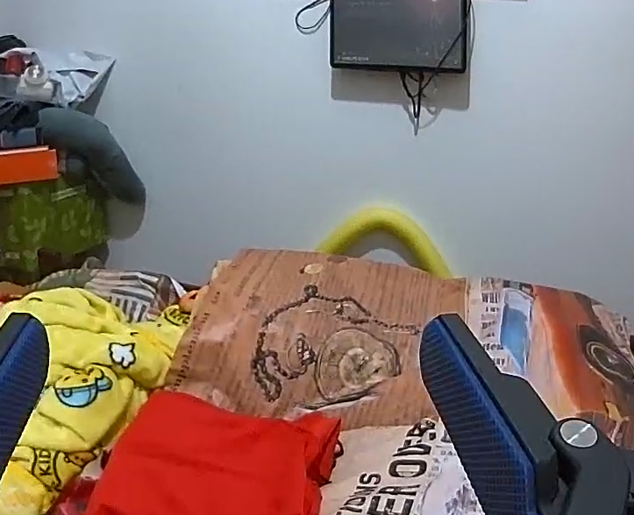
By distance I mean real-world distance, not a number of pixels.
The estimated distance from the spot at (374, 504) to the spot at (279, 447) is 0.14 m.
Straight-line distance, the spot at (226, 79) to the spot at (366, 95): 0.46 m.
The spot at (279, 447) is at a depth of 0.58 m.
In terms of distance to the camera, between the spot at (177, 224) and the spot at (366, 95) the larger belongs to the spot at (177, 224).
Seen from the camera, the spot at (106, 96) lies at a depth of 1.78 m.
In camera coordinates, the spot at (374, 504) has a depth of 0.49 m.
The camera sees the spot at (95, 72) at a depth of 1.69 m.
